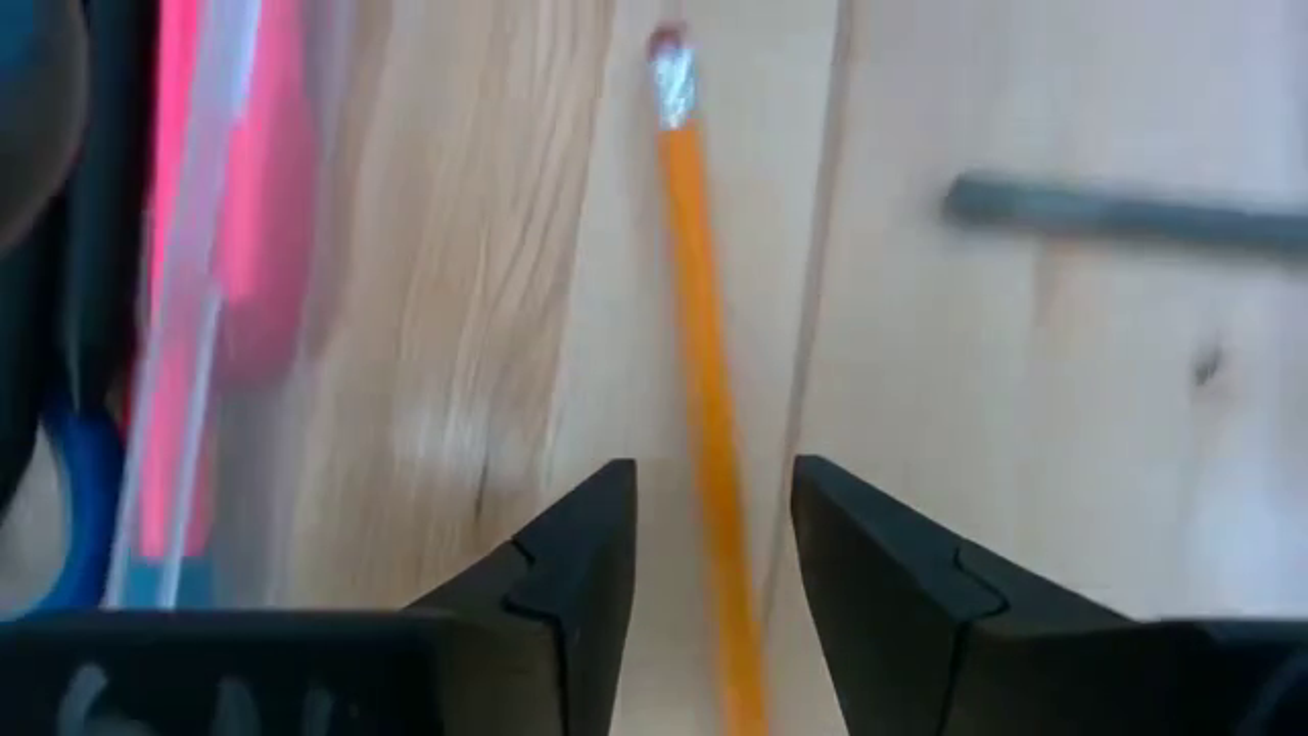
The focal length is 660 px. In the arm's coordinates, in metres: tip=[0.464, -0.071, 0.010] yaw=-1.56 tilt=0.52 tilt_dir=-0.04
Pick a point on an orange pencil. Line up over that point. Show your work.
Orange pencil: at (704, 389)
Going straight down, the gripper lands at: (713, 490)
Gap right in the picture ~ -0.002 m
Gap up in the picture ~ 0.018 m
Picture right, in the arm's axes = (cos(yaw), sin(yaw)) = (cos(-1.56), sin(-1.56)) = (0.011, -1.000)
Picture up, in the arm's axes = (-sin(yaw), cos(yaw)) = (1.000, 0.011)
Move = gap right * picture right + gap up * picture up = -0.002 * (0.011, -1.000) + 0.018 * (1.000, 0.011) = (0.018, 0.002) m
Goal = tip + move = (0.464, -0.071) + (0.018, 0.002) = (0.482, -0.069) m
Distance to move = sqrt(0.018**2 + 0.002**2) = 0.018 m
Already lined up (within 0.02 m)? 0.018 < 0.02, so yes
